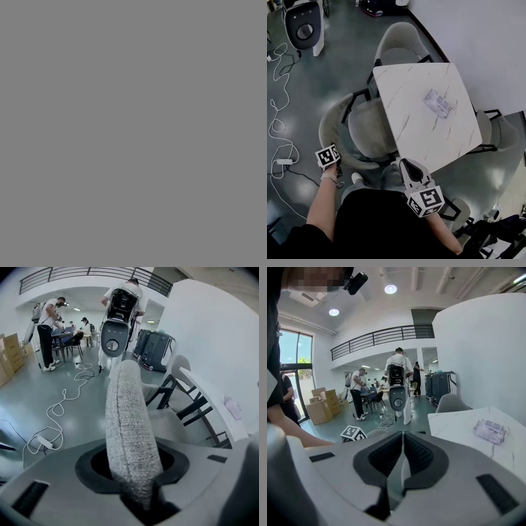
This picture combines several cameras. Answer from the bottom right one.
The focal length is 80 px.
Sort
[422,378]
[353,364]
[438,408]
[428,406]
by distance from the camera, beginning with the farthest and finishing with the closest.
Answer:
[353,364] → [422,378] → [428,406] → [438,408]

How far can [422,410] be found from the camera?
2132mm

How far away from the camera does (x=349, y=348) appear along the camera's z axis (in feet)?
11.474

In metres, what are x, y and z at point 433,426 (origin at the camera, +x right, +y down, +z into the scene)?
(0.237, 0.197, 0.442)

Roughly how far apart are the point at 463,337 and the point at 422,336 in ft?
7.546

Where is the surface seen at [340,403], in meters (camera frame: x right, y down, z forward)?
(-3.199, 0.425, 3.914)

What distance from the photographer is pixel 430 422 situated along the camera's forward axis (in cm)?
49.1

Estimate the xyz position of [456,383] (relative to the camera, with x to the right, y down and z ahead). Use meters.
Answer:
(1.816, -0.391, 1.910)

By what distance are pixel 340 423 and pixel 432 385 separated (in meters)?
3.204

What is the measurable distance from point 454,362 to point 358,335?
4.562 meters

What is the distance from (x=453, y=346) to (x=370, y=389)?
3.385 metres

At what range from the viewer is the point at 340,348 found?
3500mm

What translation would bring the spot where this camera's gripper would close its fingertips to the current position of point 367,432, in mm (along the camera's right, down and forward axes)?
(-665, 748, 1494)

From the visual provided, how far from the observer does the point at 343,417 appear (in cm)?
255.4

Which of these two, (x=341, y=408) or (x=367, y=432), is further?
(x=341, y=408)

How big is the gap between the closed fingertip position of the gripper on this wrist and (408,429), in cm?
154.5

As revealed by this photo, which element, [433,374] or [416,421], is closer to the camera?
[416,421]

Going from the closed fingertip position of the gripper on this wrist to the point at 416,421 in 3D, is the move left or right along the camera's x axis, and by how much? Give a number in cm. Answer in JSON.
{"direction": "right", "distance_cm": 46.1}

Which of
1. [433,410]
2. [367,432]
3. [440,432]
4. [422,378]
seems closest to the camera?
[440,432]

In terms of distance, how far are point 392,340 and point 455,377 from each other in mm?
3169

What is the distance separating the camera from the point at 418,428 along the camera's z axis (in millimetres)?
1461

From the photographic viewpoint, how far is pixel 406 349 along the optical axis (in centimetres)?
330.2

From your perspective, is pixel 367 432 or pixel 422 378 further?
pixel 422 378

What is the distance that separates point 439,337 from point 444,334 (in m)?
0.489

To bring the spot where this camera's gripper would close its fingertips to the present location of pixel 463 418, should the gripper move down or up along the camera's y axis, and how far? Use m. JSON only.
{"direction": "down", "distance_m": 0.116}

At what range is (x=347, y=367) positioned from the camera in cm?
508.5

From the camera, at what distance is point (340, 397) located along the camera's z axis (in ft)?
12.994
